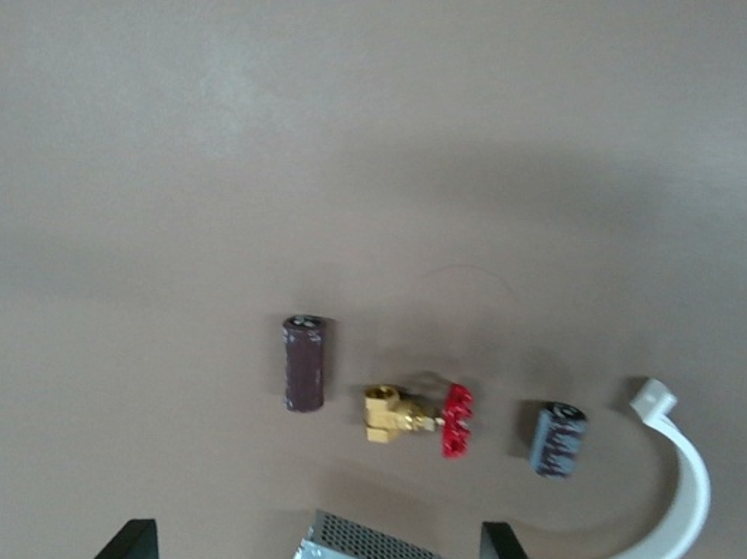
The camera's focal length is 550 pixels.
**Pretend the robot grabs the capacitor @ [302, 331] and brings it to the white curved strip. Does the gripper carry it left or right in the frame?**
Right.

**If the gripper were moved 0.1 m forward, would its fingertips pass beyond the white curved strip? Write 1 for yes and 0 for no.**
0

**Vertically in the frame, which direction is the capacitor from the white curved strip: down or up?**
Up.

